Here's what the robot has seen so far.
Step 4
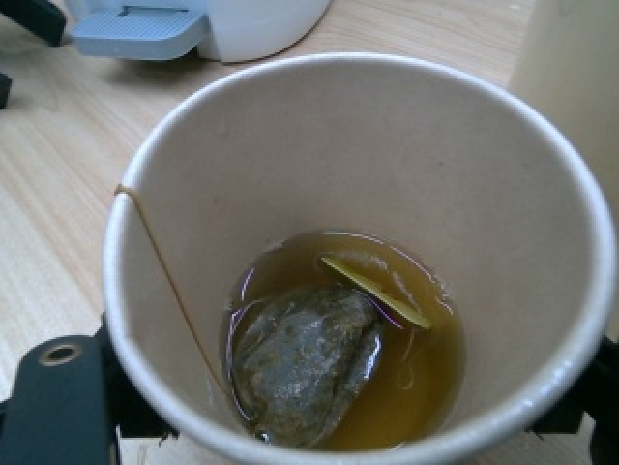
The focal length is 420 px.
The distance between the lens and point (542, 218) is 8 centimeters.
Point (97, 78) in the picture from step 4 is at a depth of 25 centimeters.
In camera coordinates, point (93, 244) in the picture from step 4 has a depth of 16 centimeters.
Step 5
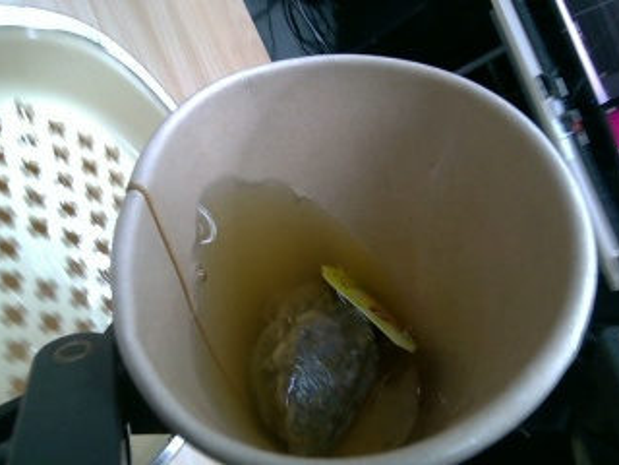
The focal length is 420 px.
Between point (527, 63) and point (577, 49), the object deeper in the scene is point (577, 49).
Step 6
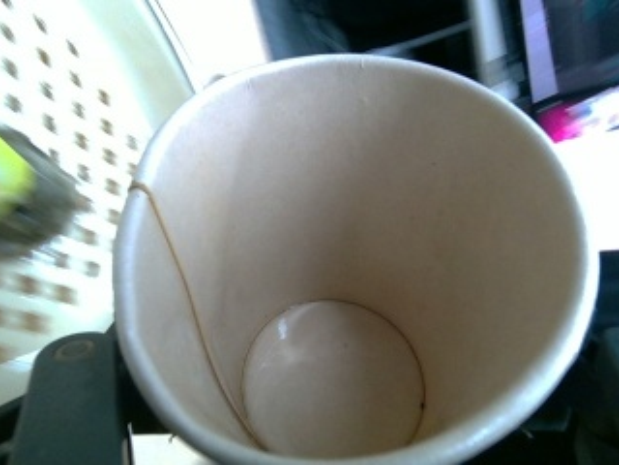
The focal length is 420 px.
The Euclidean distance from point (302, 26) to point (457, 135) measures 195 centimeters.
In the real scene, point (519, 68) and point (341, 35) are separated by 83 centimeters, point to point.
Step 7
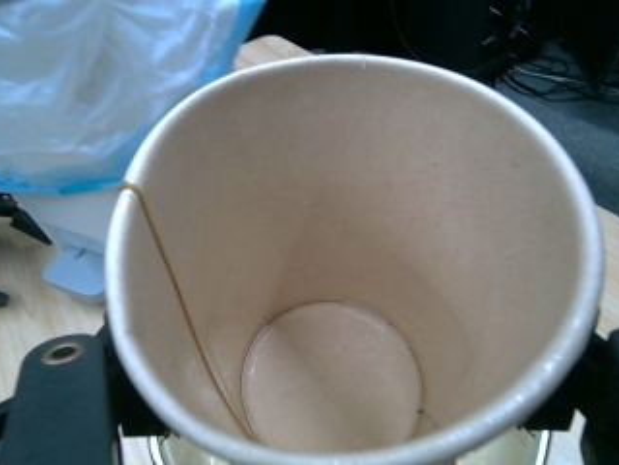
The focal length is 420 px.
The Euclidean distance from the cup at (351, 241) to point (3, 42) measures 19 centimeters.
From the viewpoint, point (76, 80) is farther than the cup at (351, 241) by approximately 5 centimeters.
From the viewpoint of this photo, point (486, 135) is 9 centimeters away.
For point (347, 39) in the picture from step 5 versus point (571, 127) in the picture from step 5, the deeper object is point (347, 39) in the picture from step 5.
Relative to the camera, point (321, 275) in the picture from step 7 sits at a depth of 17 centimeters.
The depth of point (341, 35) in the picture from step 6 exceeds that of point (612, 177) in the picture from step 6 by 39 centimeters.
